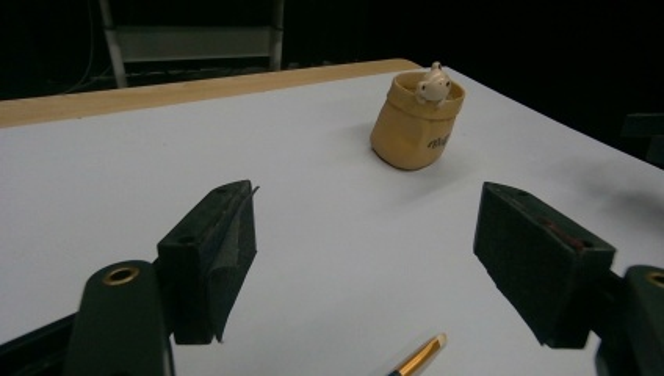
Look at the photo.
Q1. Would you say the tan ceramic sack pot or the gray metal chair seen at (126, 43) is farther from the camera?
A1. gray metal chair

